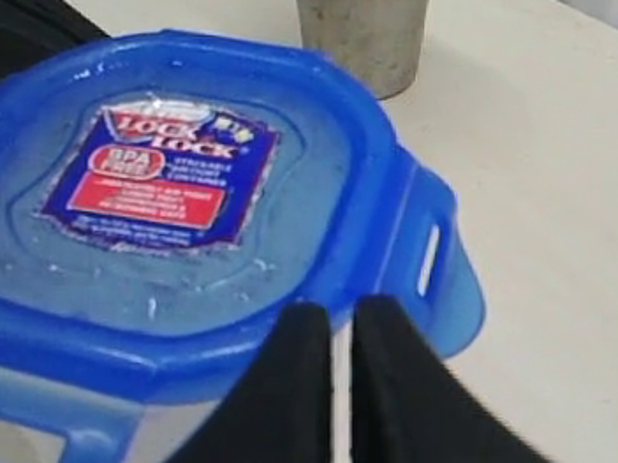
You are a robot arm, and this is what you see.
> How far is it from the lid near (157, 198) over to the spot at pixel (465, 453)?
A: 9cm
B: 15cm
A
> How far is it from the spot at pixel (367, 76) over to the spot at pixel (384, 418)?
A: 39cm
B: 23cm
A
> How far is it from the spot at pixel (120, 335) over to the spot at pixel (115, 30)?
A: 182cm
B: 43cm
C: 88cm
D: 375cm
B
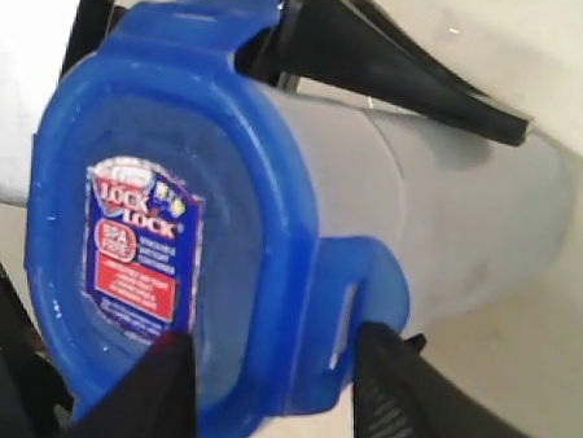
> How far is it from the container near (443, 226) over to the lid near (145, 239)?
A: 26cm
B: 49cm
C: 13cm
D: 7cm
D
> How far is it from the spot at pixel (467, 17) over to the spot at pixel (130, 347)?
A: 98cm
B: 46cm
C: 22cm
C
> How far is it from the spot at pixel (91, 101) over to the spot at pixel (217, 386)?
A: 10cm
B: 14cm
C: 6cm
C
